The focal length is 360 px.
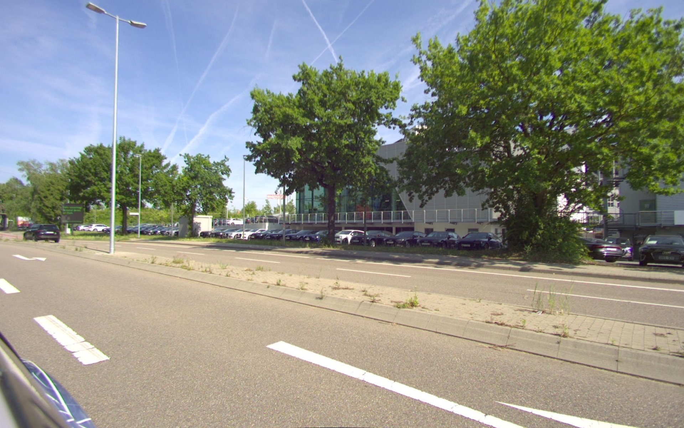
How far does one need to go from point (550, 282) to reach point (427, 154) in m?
7.73

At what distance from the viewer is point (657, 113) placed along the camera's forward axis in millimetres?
12717

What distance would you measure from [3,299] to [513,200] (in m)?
21.3

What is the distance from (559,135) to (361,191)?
1287 cm

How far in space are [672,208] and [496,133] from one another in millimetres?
18010

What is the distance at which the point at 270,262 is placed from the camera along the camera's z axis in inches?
585

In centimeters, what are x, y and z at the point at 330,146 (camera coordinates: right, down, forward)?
(-34, -370, 2040)

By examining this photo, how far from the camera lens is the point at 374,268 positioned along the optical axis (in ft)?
43.6

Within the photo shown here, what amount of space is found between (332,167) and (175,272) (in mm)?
14602

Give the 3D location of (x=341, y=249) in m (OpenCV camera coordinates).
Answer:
(0.28, 2.25, 22.50)

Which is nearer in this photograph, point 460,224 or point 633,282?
point 633,282

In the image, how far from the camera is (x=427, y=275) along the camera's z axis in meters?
10.8

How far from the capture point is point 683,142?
12877mm

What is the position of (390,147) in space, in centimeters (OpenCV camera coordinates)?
(661, -776, 4324)

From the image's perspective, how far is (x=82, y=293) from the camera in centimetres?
755

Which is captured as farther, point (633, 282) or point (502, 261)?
point (502, 261)

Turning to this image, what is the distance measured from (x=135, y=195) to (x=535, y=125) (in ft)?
185

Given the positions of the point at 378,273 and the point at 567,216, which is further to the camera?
the point at 567,216

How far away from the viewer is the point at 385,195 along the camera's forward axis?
78.3 ft

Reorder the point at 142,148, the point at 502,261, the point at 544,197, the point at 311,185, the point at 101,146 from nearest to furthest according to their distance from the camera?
the point at 502,261, the point at 544,197, the point at 311,185, the point at 101,146, the point at 142,148

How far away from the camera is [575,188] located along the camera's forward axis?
648 inches

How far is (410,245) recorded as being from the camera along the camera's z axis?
837 inches

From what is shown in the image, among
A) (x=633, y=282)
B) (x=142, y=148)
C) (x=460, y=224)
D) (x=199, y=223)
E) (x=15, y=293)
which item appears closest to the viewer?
(x=15, y=293)
